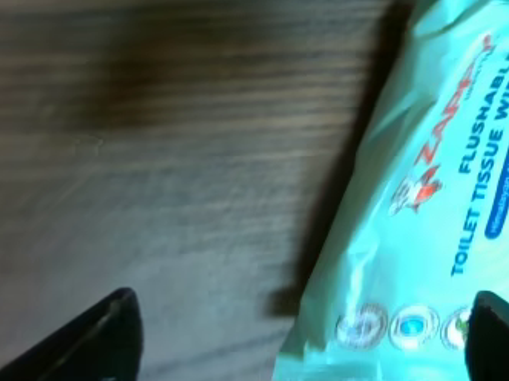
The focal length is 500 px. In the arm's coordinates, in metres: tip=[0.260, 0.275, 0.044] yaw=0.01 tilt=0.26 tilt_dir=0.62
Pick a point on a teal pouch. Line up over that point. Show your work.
Teal pouch: pixel (495, 132)
Spot straight below the gripper: (264, 207)
Offset right in the image ≈ 0.053 m
Offset up in the image ≈ 0.027 m
Image right, in the arm's axes = (cos(yaw), sin(yaw)) = (cos(0.01), sin(0.01)) = (1.000, 0.010)
Image up, in the arm's axes = (-sin(yaw), cos(yaw)) = (-0.010, 1.000)
Move = offset right × image right + offset up × image up = 0.053 × (1.000, 0.010) + 0.027 × (-0.010, 1.000) = (0.053, 0.028) m
Target = tip + move = (0.260, 0.275) + (0.053, 0.028) = (0.313, 0.303) m
Distance to move = √(0.053² + 0.028²) = 0.060 m
Lined up already (within 0.02 m)? 0.060 ≥ 0.02, so no
